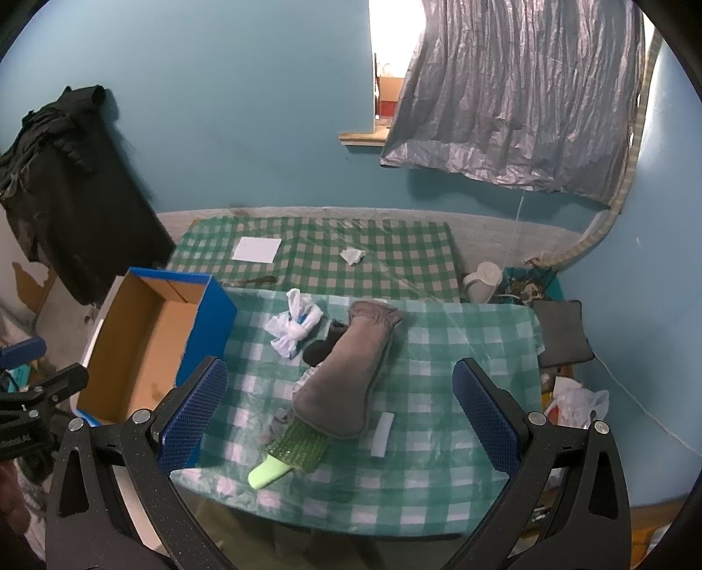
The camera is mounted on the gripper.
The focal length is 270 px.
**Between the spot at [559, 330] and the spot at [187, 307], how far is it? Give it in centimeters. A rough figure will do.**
128cm

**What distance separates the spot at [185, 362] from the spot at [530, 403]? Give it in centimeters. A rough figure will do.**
53cm

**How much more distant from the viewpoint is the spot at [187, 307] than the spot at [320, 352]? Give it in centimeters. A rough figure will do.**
10cm

